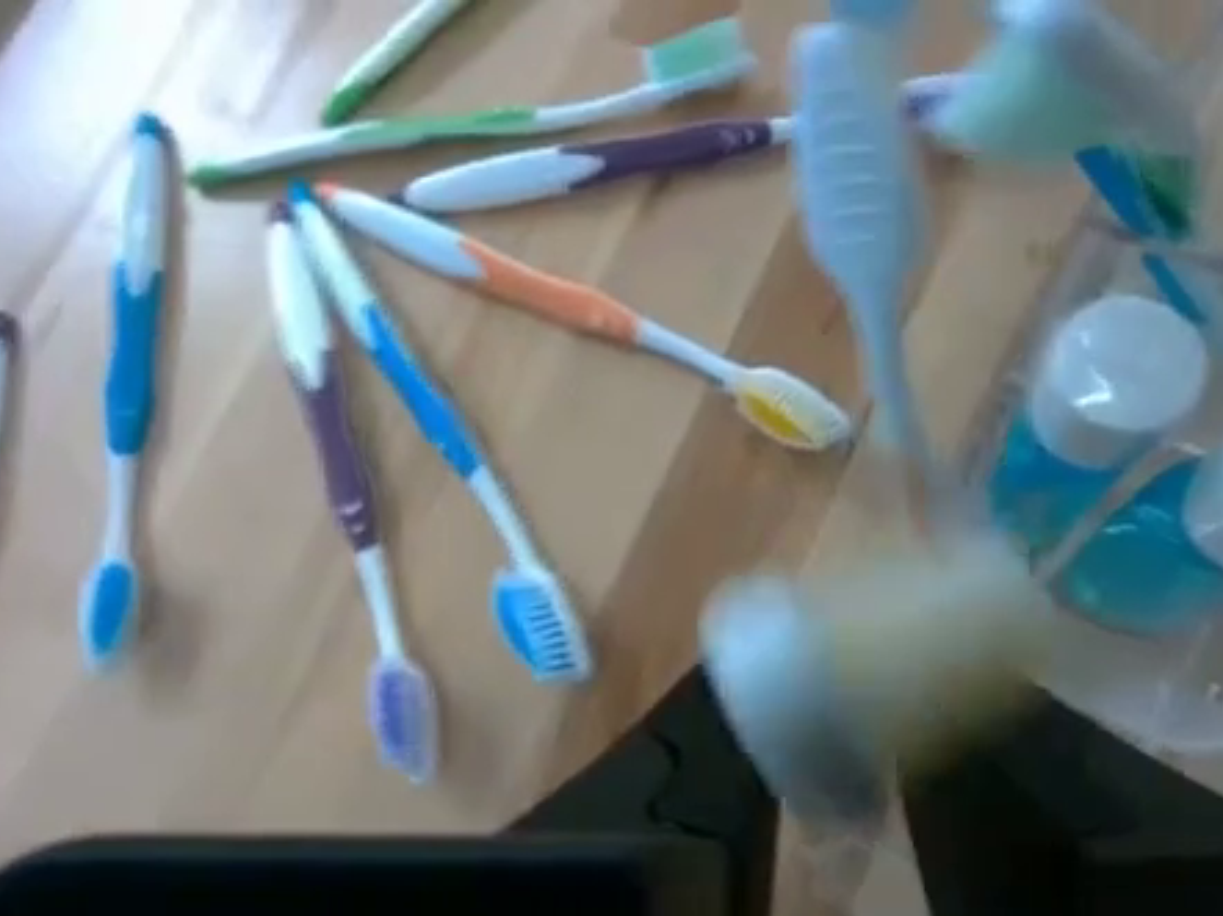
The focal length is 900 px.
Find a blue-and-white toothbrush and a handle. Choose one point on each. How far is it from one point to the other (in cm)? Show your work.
Blue-and-white toothbrush: pixel (128, 391), depth ≈ 28.0 cm
Handle: pixel (676, 150), depth ≈ 27.9 cm
Difference across the image ≈ 18.9 cm
Depth difference = 28.0 - 27.9 = 0.1 cm
Total distance = sqrt(difference across the image^2 + depth difference^2) = sqrt(18.9^2 + 0.1^2) = 18.9 cm
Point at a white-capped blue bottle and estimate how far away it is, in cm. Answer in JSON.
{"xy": [1119, 372], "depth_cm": 15.7}
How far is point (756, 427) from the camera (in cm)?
25.8
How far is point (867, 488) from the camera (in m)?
0.249
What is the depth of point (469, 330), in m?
0.280
